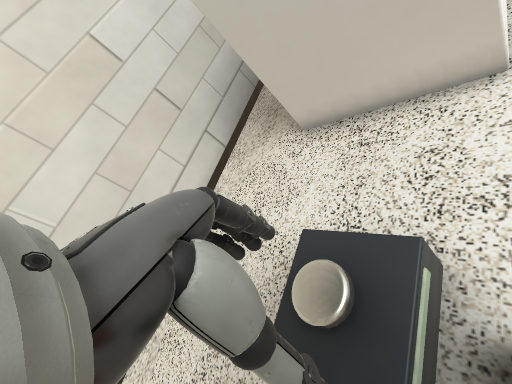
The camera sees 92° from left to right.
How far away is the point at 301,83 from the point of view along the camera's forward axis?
372 mm

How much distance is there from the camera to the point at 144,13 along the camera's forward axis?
0.53 metres

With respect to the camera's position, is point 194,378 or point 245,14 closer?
point 245,14

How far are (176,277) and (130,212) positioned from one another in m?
0.03

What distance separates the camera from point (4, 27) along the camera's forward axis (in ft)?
1.26

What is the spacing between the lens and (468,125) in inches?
10.36

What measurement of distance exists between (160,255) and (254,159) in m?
0.48

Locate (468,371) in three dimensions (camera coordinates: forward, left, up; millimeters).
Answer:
(175, -149, -126)

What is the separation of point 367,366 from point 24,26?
633 millimetres

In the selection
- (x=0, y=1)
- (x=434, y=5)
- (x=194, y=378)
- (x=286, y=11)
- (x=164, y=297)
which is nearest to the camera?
(x=164, y=297)

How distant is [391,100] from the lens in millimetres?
344

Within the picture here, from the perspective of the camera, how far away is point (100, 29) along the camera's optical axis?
1.551 feet

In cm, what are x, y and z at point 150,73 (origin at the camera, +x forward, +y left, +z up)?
(53.1, 22.5, 25.3)

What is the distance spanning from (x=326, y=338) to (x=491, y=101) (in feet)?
0.95

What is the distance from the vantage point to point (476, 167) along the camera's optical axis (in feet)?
0.78

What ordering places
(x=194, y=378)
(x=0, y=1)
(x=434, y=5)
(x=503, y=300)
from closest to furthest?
(x=503, y=300)
(x=434, y=5)
(x=194, y=378)
(x=0, y=1)

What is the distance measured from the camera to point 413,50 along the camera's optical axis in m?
0.28

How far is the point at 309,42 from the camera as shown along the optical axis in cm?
31.3

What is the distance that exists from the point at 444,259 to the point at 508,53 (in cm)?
23.6

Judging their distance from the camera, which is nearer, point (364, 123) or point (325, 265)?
point (325, 265)

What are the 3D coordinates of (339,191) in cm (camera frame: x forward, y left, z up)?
(33.5, -11.2, 0.1)

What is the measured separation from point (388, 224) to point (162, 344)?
40.6 centimetres
